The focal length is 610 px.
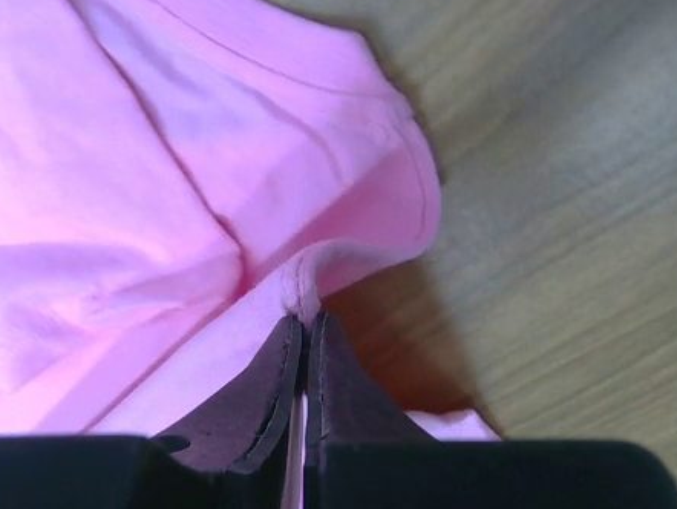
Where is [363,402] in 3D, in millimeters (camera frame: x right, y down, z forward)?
(4, 22, 90)

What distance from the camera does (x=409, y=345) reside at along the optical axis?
21.7cm

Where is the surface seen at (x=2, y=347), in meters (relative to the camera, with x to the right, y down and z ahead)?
(-0.135, 0.037, 0.240)

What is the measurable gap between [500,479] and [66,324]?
0.759 ft

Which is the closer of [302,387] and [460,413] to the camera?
[302,387]

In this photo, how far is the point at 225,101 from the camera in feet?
0.613

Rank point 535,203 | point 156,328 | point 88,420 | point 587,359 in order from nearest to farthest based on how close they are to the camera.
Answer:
point 535,203 → point 587,359 → point 156,328 → point 88,420

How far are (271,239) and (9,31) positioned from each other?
105 millimetres

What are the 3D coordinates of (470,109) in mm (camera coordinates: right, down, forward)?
(38, -42, 175)

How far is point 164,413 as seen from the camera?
0.240 metres

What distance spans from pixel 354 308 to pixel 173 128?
0.283 ft

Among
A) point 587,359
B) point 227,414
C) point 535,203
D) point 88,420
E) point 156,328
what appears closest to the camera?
point 227,414

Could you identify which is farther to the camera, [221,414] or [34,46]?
[34,46]

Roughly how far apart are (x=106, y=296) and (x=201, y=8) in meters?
0.109

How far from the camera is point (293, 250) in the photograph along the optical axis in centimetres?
20.5

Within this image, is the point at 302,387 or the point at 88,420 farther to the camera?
the point at 88,420

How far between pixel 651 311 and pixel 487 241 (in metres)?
0.057

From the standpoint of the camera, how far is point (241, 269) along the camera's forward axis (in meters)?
0.212

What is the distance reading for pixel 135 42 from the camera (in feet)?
0.599

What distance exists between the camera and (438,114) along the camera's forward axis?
0.580 feet

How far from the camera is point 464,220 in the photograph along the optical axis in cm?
19.1

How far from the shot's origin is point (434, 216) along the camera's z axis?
0.190 m
